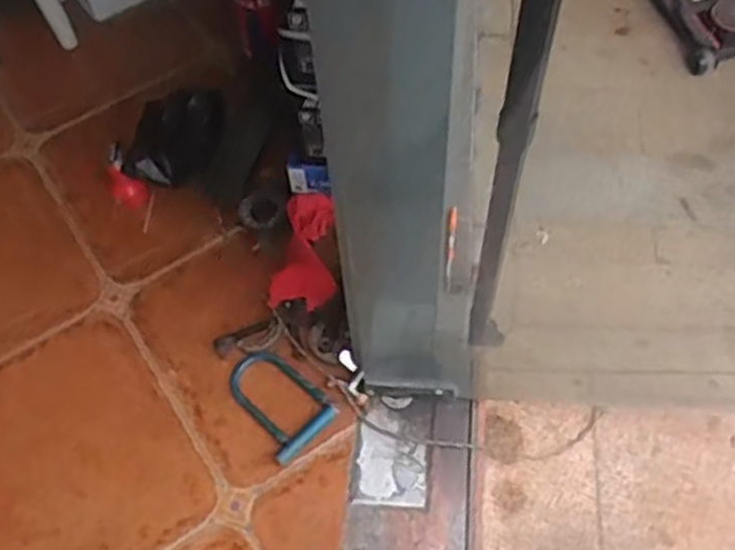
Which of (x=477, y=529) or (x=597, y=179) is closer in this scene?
(x=477, y=529)

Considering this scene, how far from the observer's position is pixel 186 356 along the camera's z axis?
137.7cm

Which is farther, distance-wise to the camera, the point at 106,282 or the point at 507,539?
the point at 106,282

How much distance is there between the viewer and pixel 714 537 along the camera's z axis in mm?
1275

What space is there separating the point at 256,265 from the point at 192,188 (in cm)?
22.4

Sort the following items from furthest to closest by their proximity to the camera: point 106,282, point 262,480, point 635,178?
1. point 635,178
2. point 106,282
3. point 262,480

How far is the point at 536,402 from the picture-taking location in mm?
1384

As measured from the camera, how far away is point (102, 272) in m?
1.473

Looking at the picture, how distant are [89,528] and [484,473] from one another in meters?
0.660

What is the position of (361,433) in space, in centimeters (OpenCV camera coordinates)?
(-0.9, 26.9, 129.7)

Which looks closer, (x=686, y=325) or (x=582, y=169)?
(x=686, y=325)

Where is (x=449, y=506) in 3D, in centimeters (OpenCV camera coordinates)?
(13.2, 37.5, 123.9)

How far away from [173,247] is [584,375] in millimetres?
828

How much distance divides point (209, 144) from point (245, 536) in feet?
2.503

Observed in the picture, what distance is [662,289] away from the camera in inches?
59.75

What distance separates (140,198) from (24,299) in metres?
0.299

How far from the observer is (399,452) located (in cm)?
128.1

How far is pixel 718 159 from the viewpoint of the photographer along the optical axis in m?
1.625

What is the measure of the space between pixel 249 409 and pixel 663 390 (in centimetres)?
76.0

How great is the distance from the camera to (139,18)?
1.745 m

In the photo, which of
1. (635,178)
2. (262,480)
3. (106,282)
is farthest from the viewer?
(635,178)

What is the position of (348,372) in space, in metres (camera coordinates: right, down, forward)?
(-0.033, 0.171, 1.334)

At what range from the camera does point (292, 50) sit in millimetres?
1131
